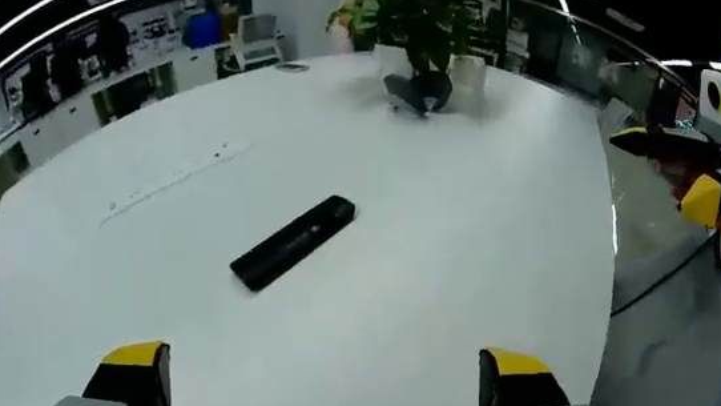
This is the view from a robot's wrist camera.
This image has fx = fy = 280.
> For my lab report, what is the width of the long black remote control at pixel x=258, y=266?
39 mm
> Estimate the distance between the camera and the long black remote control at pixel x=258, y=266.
263 mm
